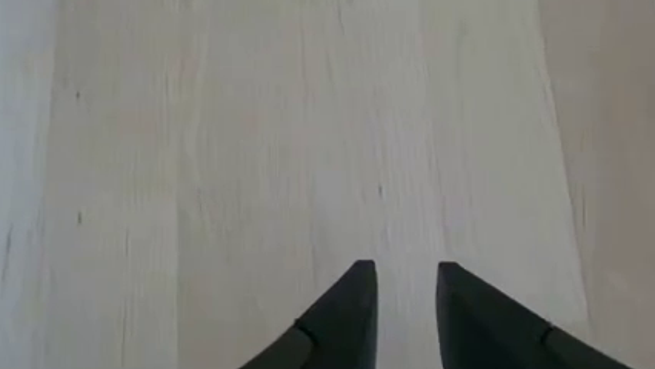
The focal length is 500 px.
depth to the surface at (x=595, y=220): 171 millimetres.
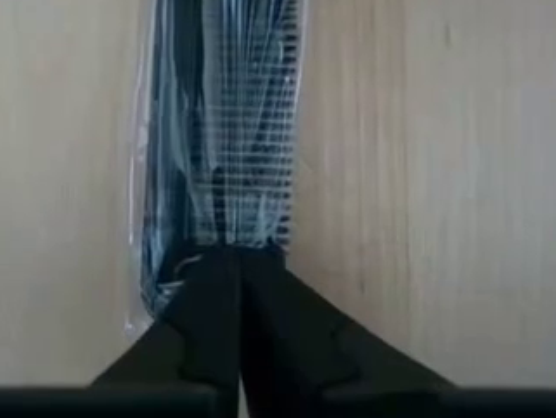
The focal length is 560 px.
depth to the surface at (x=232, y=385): 62 millimetres.
